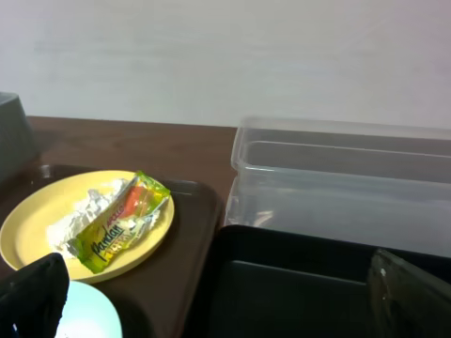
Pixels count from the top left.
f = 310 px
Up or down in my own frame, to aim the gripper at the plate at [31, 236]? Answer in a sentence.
Move down.

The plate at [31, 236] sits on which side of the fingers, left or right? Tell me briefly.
Easy: left.

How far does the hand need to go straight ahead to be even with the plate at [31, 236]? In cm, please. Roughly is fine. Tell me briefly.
Approx. 20cm.

